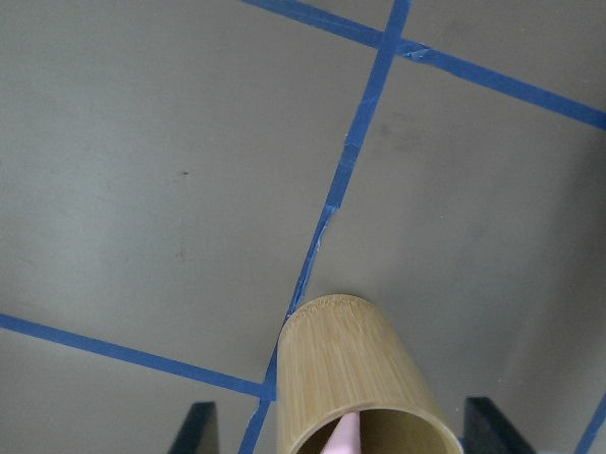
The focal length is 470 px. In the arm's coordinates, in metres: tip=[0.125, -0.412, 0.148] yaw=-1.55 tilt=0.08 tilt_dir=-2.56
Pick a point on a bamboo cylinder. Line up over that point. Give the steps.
Bamboo cylinder: at (345, 361)
Where the gripper would land: (312, 290)
Gap right in the image ≈ 0.011 m
Gap up in the image ≈ -0.010 m
Image right, in the arm's axes = (cos(yaw), sin(yaw)) = (cos(-1.55), sin(-1.55)) = (0.021, -1.000)
Image up, in the arm's axes = (-sin(yaw), cos(yaw)) = (1.000, 0.021)
Move = gap right * image right + gap up * image up = 0.011 * (0.021, -1.000) + (-0.010) * (1.000, 0.021) = (-0.010, -0.011) m
Goal = tip + move = (0.125, -0.412) + (-0.010, -0.011) = (0.115, -0.423) m
Distance to move = sqrt((-0.010)^2 + (-0.011)^2) = 0.015 m
Lined up before the move (within 0.02 m)? 0.015 < 0.02, so yes
